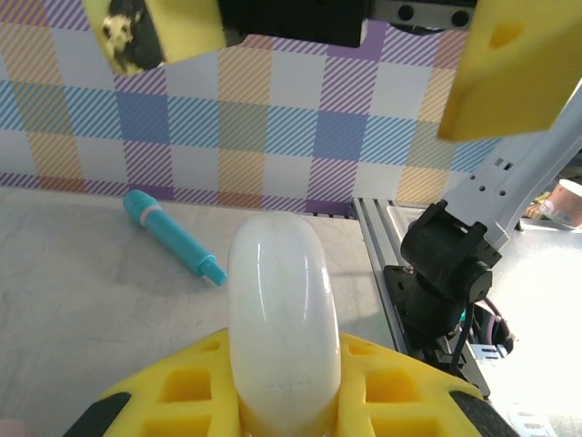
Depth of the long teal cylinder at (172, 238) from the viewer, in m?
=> 0.492
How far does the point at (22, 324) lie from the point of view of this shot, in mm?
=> 381
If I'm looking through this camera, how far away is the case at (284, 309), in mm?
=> 59
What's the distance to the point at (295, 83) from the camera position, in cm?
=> 59.9
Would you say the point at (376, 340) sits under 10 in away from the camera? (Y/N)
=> N.
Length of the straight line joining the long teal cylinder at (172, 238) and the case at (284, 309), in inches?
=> 18.1
